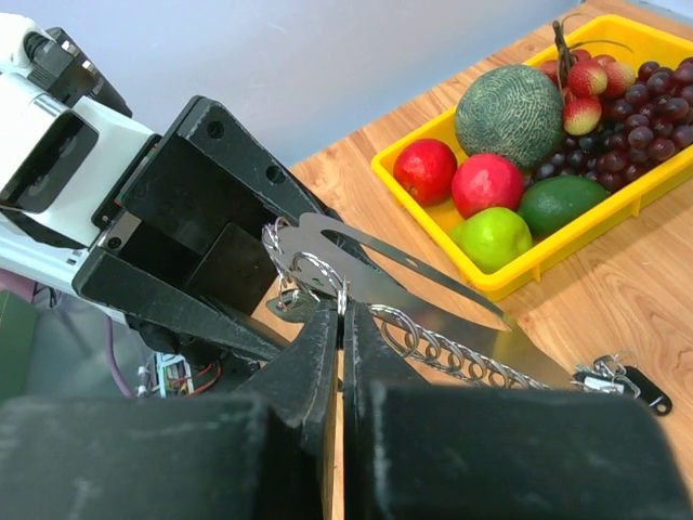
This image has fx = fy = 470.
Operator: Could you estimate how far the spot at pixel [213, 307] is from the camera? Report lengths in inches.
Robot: About 8.3 inches
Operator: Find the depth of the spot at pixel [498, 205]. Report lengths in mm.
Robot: About 490 millimeters
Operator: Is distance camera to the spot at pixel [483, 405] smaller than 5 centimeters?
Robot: Yes
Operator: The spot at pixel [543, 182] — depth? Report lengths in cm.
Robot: About 48.4 centimeters
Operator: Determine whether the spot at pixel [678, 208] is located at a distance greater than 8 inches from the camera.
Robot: Yes
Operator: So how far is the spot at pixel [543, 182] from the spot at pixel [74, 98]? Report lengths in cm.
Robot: About 43.7 centimeters
